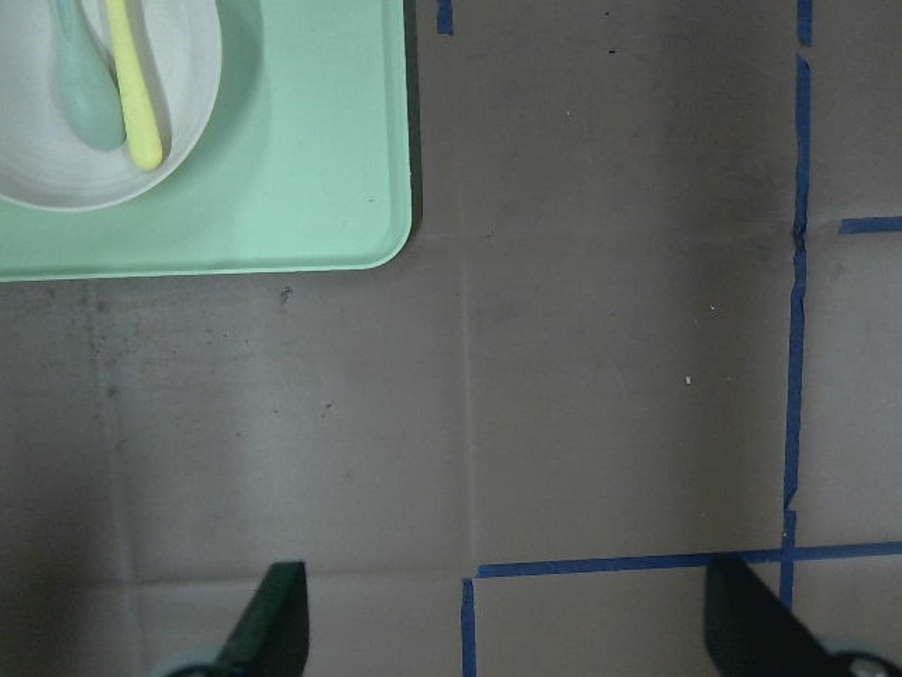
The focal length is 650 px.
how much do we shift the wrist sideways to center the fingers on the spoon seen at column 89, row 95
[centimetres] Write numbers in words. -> Left twenty-five centimetres.
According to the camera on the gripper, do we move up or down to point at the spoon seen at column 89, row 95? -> Up.
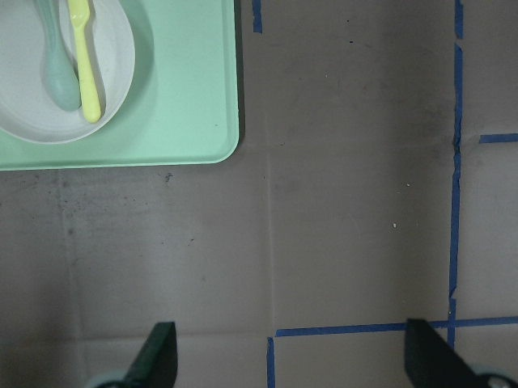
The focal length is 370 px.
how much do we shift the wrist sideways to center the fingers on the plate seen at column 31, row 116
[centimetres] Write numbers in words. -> Left twenty-eight centimetres.
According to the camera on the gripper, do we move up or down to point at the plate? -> Up.
